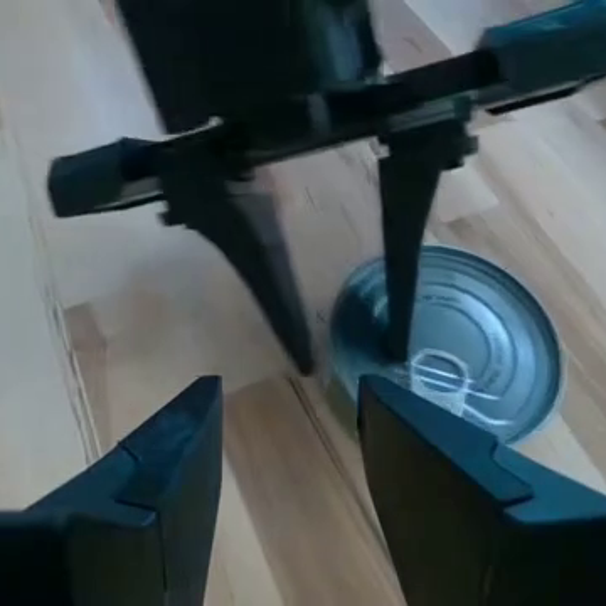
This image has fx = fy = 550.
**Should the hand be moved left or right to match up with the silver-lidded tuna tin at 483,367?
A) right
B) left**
A)

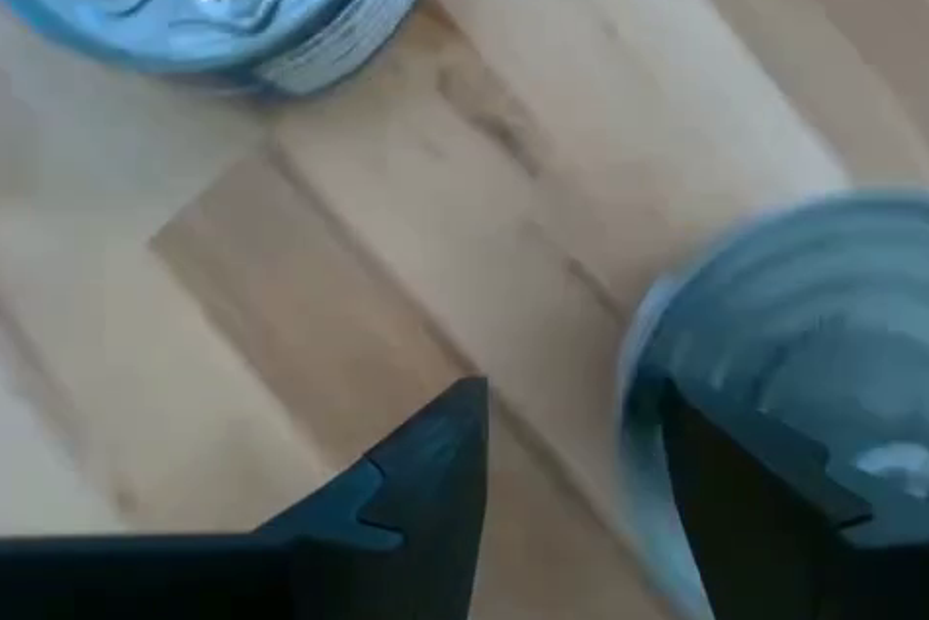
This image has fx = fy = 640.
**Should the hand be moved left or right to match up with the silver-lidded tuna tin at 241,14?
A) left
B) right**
A)

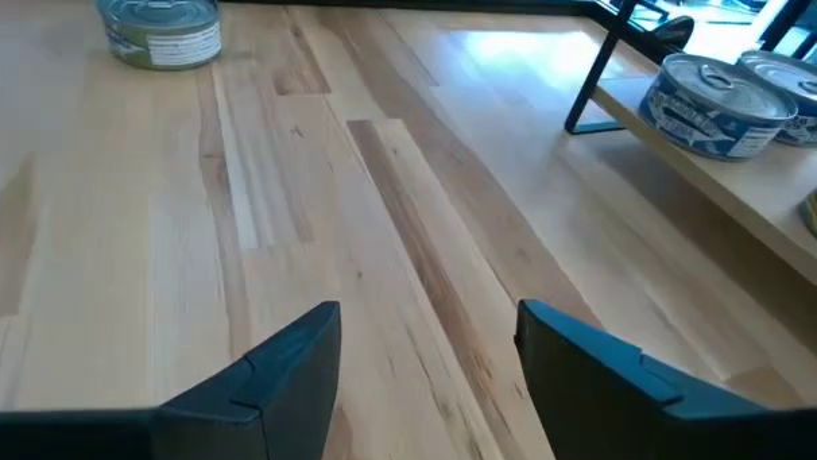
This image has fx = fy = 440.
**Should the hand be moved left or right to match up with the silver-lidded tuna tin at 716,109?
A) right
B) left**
A)

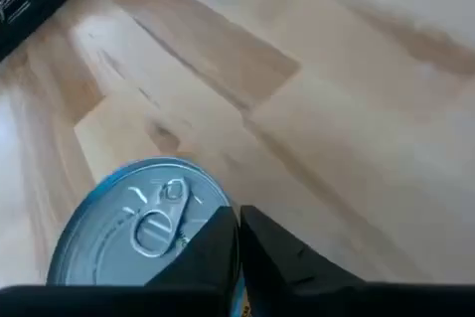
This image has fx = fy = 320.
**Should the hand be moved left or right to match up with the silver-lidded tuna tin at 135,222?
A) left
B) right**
A)

